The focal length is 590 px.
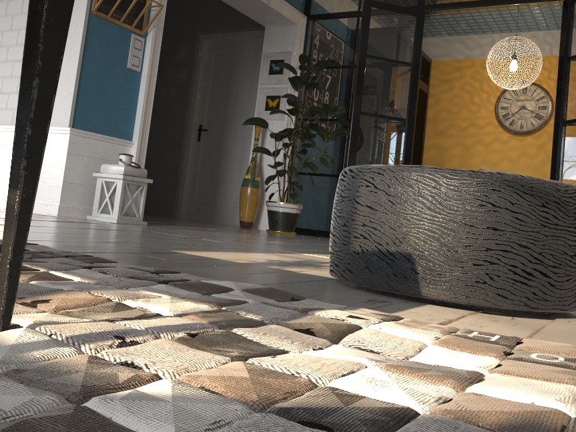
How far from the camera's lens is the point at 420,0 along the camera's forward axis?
5.65 metres

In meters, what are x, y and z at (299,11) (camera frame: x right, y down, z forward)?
(0.12, -2.22, 6.25)

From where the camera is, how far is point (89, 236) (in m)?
2.47

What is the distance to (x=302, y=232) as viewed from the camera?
6.19m

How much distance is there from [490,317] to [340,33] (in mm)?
5186

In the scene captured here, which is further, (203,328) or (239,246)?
(239,246)

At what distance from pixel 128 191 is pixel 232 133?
10.3 feet

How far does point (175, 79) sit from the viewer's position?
7376 millimetres

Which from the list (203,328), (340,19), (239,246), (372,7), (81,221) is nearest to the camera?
(203,328)

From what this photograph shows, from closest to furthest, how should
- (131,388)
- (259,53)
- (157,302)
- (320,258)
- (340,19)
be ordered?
(131,388), (157,302), (320,258), (340,19), (259,53)

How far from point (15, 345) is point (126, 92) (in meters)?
3.99

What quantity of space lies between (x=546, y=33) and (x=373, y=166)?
23.4 feet

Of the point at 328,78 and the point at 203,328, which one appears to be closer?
the point at 203,328

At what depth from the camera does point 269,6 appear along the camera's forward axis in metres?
5.73

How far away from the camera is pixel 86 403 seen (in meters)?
0.46

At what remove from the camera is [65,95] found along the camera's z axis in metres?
3.97

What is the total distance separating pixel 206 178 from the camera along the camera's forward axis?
718 cm

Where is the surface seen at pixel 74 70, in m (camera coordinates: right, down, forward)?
(-1.44, -0.98, 3.94)

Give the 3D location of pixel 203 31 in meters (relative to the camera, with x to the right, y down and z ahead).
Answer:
(-1.06, -2.29, 7.20)

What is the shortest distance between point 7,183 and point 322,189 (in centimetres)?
299

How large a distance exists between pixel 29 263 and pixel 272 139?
16.9 ft

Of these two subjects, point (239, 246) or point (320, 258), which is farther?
point (239, 246)

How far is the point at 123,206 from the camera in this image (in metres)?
4.03
